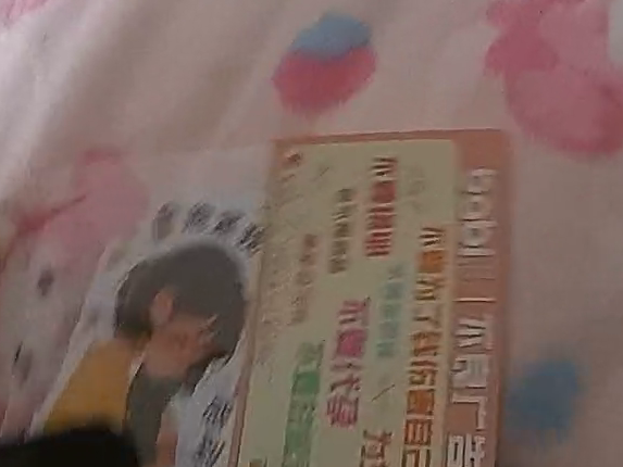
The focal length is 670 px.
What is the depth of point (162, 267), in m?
0.157
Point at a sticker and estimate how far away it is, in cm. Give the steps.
Location: (366, 441)
Edge pixels: (248, 372), (498, 393)
Size in pixels = sqrt((498 - 248)**2 + (393 - 372)**2) = 251 px
Actual size ~ 5.2 cm
Depth = focal length * actual size / size in pixels = 670 * 5.2 / 251 = 13.9 cm
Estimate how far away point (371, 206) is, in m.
0.149
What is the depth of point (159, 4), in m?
0.193
